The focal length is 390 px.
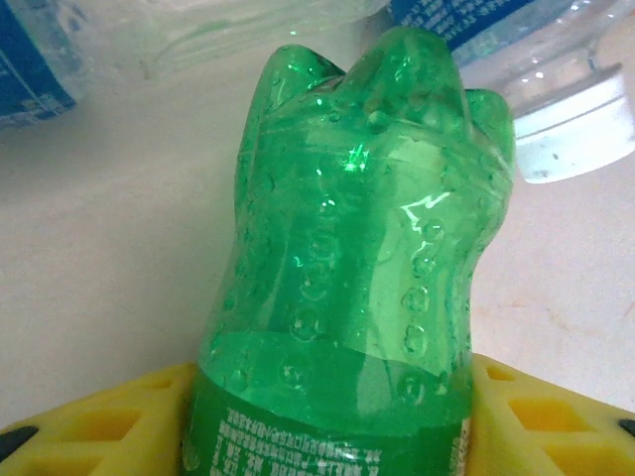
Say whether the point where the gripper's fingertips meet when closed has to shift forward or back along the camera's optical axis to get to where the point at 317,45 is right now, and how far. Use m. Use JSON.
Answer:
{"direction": "forward", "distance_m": 0.028}

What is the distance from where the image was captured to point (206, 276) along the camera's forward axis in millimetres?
109

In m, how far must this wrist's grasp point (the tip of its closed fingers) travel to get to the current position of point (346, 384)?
0.035

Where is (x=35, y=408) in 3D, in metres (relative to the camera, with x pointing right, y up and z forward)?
(-0.069, -0.042, 0.095)

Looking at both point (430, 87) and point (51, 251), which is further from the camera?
point (51, 251)

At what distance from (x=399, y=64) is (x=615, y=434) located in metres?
0.068

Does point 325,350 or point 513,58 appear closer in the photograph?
point 325,350

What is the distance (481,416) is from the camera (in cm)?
7.2

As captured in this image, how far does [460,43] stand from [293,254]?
71 millimetres

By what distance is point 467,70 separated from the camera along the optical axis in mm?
105

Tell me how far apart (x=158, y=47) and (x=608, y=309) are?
0.644ft

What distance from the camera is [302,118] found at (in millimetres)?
67

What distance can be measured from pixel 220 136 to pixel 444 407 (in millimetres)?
88

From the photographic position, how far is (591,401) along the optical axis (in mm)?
69

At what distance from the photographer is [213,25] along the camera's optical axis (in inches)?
4.34

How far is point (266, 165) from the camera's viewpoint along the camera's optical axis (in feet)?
0.229

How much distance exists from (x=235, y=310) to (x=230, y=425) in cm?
1.9

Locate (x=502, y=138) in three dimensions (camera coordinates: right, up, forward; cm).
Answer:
(3.7, 2.0, 7.8)

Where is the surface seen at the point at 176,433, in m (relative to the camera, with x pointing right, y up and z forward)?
(-0.028, -0.039, 0.077)

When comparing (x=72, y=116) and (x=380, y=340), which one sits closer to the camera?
(x=380, y=340)

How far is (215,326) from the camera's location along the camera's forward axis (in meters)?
0.071

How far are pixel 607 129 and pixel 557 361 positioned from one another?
3.79 inches

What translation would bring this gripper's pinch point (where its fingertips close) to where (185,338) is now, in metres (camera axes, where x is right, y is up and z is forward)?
(-0.038, 0.007, 0.013)

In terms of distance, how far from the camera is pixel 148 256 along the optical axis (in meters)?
0.104

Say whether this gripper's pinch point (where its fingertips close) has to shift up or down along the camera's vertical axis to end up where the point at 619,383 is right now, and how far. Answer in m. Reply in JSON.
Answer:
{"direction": "down", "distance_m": 0.028}
